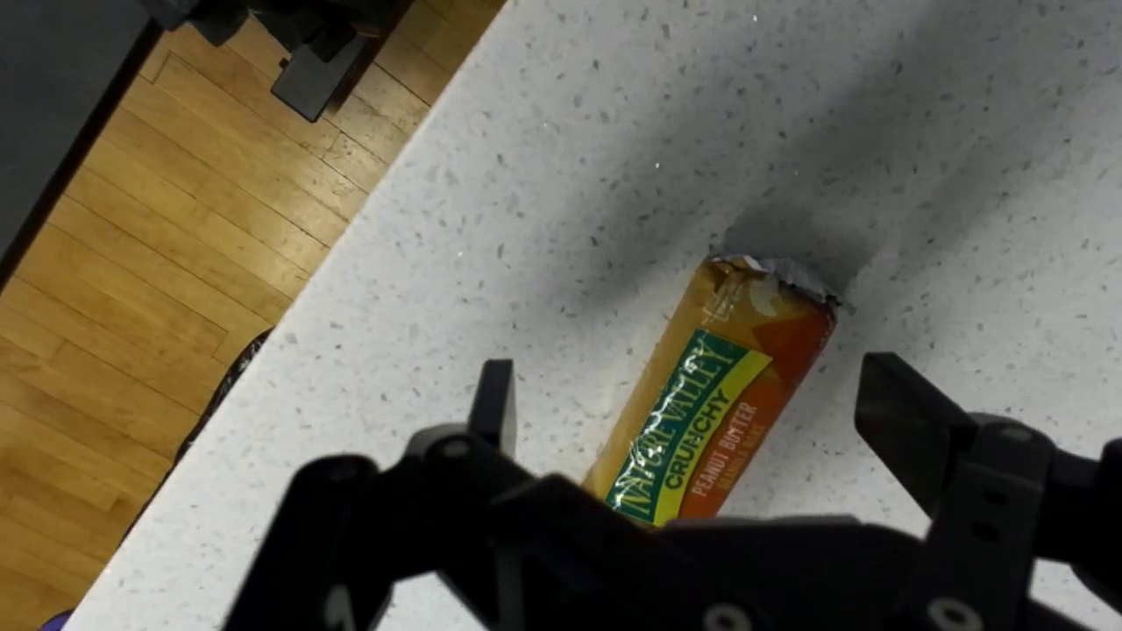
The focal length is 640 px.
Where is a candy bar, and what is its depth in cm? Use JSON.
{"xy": [700, 411], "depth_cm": 19.2}
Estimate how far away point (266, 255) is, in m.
1.058
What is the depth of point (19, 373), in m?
1.104
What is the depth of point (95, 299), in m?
1.067
